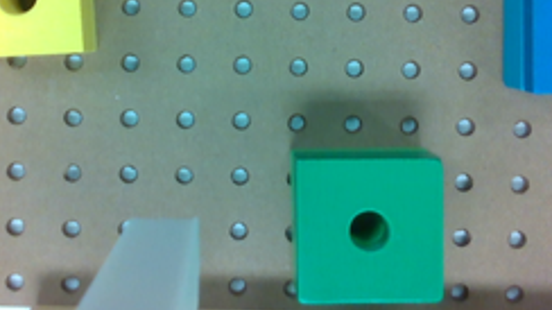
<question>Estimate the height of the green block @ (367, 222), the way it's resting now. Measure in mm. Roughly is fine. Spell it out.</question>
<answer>thirty-one millimetres</answer>
